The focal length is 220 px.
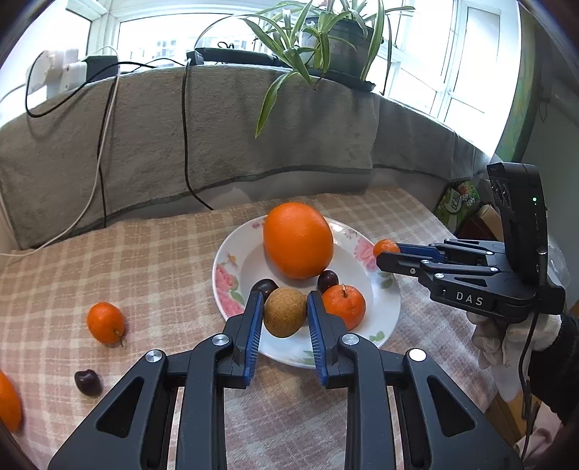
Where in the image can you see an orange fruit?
(9, 401)

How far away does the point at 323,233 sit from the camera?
0.200 meters

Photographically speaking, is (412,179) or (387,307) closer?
(387,307)

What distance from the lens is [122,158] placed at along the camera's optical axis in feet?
0.687

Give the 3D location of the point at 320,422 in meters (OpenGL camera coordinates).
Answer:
(0.026, -0.138, -0.126)

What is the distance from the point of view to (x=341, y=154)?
329 mm

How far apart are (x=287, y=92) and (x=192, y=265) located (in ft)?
0.817

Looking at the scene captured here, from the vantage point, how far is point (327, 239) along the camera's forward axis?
0.662 ft

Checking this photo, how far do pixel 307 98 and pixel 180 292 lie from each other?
11.58 inches

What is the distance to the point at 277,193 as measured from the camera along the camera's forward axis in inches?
14.45

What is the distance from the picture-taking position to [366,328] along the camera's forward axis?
0.174m

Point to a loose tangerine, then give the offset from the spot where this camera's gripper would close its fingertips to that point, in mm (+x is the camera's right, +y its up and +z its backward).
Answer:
[106, 322], offset (-147, -33, 2)

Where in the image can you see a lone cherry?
(87, 382)

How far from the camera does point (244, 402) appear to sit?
0.436ft

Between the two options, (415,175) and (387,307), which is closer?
(387,307)

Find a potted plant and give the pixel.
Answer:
(325, 39)

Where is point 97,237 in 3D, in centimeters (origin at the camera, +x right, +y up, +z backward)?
(-24.7, 0.4, -21.5)

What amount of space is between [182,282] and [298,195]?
0.251m

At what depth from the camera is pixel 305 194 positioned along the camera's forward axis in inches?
15.32

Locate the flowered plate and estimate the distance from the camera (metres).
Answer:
[389, 310], 0.183 metres

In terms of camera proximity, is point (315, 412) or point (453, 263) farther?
point (453, 263)

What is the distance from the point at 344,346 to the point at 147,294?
7.66 inches

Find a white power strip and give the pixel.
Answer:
(60, 71)
